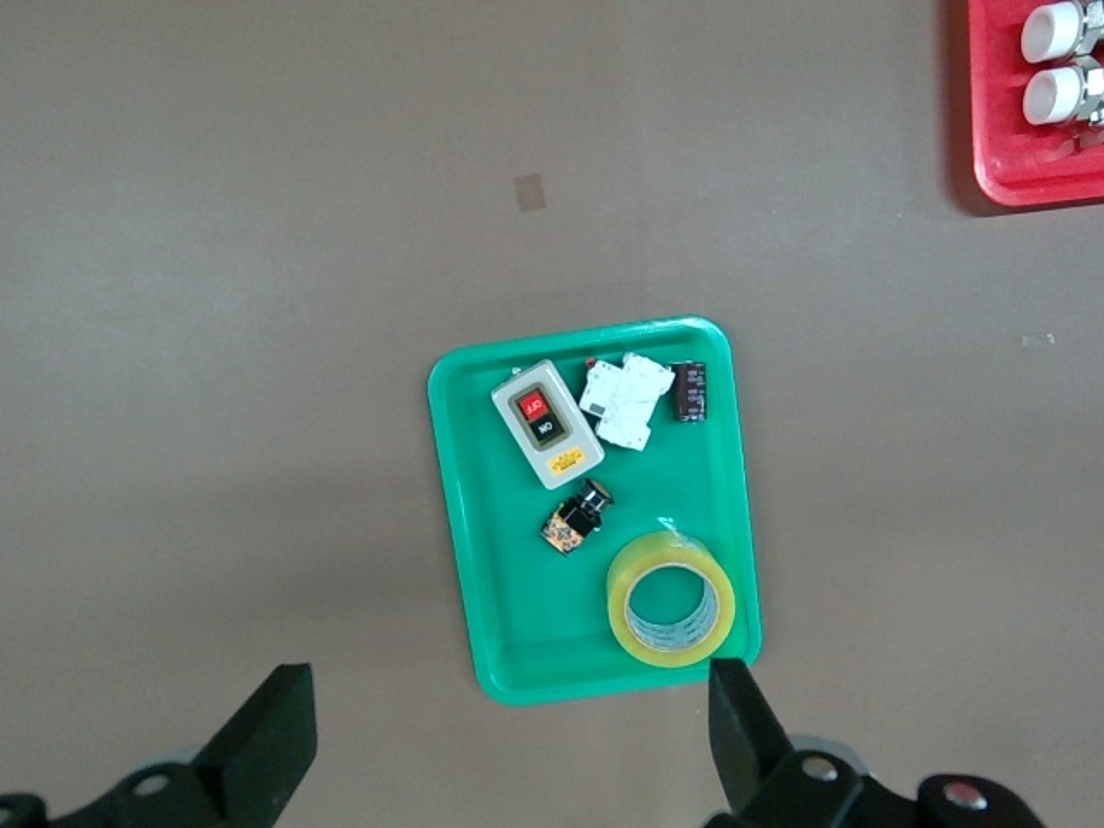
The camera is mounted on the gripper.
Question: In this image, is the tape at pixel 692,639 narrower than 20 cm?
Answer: Yes.

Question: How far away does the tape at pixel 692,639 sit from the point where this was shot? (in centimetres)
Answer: About 59.8 cm.

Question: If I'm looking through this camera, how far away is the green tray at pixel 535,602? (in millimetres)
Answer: About 632 mm.

